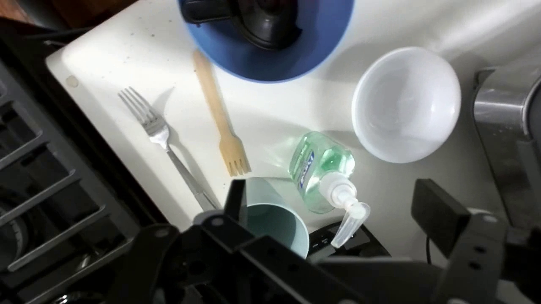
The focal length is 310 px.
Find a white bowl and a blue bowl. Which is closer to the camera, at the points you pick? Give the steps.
White bowl: at (405, 105), depth ≈ 40.1 cm
Blue bowl: at (270, 63), depth ≈ 34.4 cm
Compare the depths: 34.4 < 40.1
Closer: blue bowl
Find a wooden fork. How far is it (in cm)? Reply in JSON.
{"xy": [219, 114], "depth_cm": 37.8}
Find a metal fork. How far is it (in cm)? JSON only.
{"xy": [158, 133], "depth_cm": 37.2}
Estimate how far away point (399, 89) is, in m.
0.394
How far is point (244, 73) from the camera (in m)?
0.314
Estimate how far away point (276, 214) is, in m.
0.396
